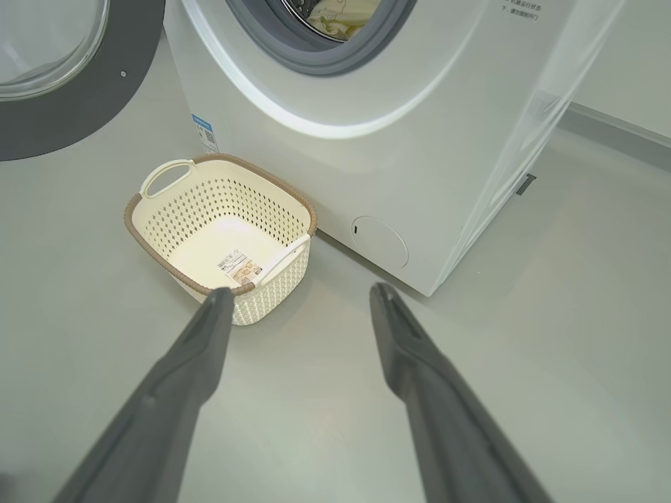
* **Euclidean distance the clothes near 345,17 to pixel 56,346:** 71 centimetres.
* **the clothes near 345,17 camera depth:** 54 centimetres.
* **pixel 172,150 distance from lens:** 85 centimetres.
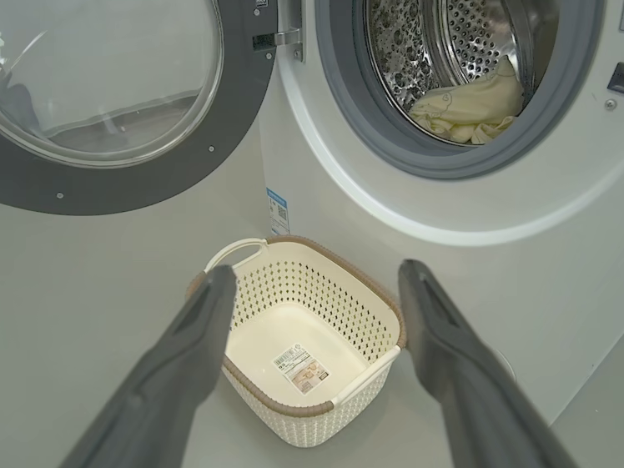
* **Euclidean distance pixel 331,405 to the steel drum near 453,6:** 62 centimetres.
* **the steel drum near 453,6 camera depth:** 65 centimetres.
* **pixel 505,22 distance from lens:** 65 centimetres.
